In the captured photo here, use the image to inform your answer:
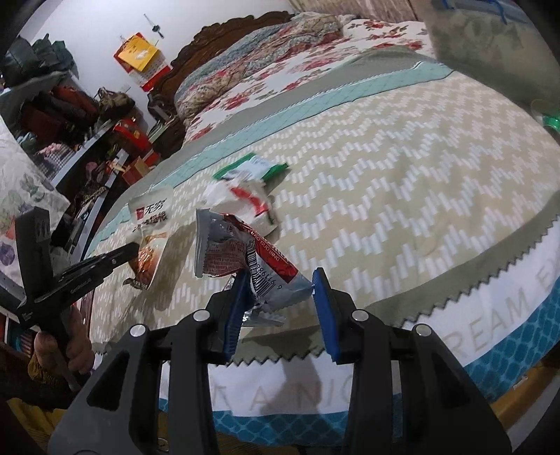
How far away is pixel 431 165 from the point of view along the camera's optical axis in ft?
0.50

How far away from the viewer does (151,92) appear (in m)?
1.61

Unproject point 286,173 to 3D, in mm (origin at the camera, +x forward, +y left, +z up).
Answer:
(234, -9, 57)

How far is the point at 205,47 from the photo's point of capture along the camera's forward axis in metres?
1.50

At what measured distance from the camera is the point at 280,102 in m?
0.41

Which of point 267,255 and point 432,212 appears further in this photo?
point 432,212

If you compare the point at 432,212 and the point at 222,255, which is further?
the point at 432,212

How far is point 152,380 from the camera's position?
49 mm

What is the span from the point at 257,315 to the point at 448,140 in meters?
0.23

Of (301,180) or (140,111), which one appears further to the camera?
(140,111)

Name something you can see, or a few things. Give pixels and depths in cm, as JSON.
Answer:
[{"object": "red-and-silver wrapper", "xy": [244, 255], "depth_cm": 10.9}]

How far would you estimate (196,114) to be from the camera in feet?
3.92

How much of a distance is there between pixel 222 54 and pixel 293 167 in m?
2.05

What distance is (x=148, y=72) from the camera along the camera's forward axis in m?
1.49

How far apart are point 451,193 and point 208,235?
0.18 m

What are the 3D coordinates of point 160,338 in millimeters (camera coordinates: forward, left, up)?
(64, 45, -43)

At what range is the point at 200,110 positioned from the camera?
46.71 inches

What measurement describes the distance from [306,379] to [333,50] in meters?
1.24
